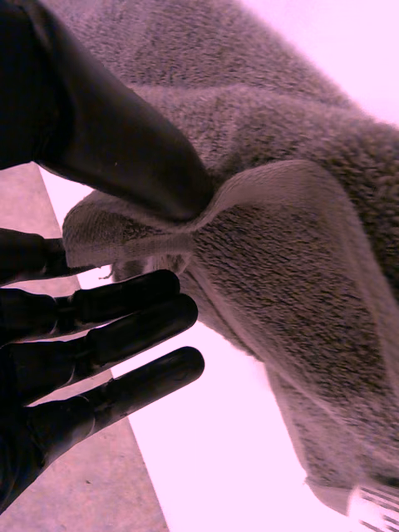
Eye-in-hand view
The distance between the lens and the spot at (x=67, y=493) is 0.545 meters.
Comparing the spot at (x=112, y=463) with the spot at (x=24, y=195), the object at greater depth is the spot at (x=24, y=195).
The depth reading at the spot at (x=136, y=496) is 0.579 meters.
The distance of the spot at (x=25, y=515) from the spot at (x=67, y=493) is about 0.063 meters.
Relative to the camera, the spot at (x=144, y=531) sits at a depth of 0.561 meters.
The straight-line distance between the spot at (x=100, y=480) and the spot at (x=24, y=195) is 0.612 meters.
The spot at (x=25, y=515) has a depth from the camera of 0.514 meters.
